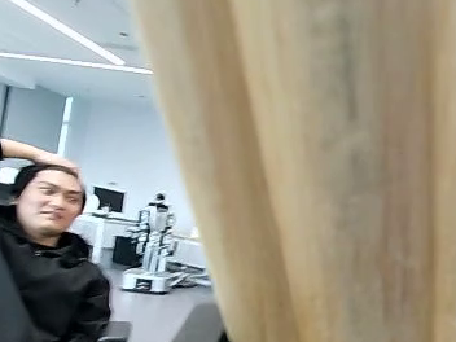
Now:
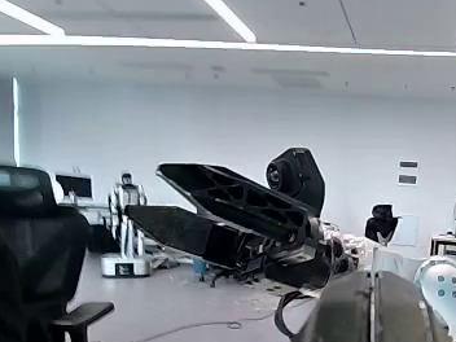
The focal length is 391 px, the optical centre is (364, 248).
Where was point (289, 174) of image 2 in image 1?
moved
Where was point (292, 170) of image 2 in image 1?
moved
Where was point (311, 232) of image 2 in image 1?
moved
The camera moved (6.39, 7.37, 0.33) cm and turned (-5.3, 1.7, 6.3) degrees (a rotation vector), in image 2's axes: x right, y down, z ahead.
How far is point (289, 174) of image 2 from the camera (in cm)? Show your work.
Match in image 1: it moved, so can't triangulate
Estimated depth ≈ 31.1 cm
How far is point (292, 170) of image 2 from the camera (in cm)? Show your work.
Match in image 1: it moved, so can't triangulate
Estimated depth ≈ 31.2 cm
